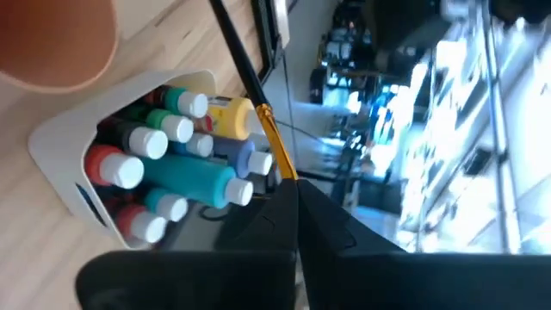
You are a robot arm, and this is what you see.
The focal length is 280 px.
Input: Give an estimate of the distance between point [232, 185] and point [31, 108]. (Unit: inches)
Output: roughly 7.7 inches
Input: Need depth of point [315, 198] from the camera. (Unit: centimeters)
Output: It's about 8.6 centimeters away.
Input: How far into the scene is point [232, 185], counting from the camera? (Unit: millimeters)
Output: 307 millimeters or so.
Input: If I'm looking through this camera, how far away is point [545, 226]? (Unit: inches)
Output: Estimated at 105.2 inches.
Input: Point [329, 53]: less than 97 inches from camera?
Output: No
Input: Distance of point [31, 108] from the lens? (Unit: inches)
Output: Its depth is about 9.6 inches.
